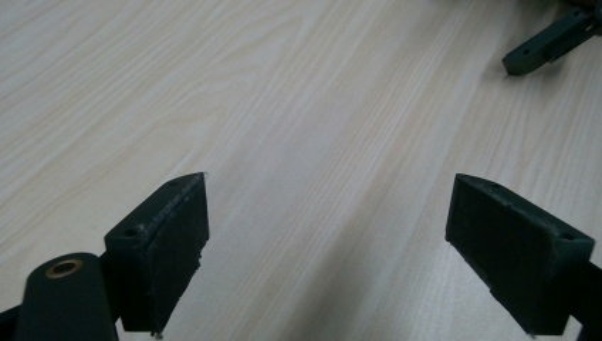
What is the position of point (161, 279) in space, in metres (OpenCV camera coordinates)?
(-0.031, 0.024, 0.069)

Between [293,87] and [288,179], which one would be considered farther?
[293,87]

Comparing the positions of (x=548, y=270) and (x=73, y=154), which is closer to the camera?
(x=548, y=270)

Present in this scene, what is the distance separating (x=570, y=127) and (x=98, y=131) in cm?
27.7

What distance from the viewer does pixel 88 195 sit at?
0.161 m

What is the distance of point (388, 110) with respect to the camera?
18.6 centimetres

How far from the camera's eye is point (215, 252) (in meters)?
0.147

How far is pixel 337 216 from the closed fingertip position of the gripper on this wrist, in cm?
4.5

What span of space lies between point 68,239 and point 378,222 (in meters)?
0.152

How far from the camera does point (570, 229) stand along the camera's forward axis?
0.213 feet

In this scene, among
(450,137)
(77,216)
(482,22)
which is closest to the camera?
(77,216)

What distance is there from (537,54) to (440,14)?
0.079 meters

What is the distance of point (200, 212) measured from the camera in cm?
9.1

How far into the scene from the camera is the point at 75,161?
170 mm

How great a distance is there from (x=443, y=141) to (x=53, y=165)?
0.219 meters

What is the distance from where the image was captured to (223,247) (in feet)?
0.486

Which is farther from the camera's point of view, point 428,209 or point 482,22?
point 482,22

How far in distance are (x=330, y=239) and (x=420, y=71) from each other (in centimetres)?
12.8

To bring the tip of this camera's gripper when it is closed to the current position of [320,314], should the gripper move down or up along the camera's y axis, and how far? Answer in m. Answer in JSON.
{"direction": "down", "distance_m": 0.056}

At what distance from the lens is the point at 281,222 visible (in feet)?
0.505

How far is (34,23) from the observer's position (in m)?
0.224

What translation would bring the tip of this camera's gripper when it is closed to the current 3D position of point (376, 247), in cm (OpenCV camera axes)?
(2.7, 3.0, 3.4)

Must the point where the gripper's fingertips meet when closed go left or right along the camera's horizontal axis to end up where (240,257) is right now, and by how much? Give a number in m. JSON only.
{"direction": "left", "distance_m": 0.038}

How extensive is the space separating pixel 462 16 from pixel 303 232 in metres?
0.201

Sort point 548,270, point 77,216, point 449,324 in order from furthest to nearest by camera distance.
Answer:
point 77,216 → point 449,324 → point 548,270

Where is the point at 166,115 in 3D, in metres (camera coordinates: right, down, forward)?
(-0.081, -0.033, 0.185)

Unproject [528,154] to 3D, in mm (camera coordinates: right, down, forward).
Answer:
(128, -9, 172)
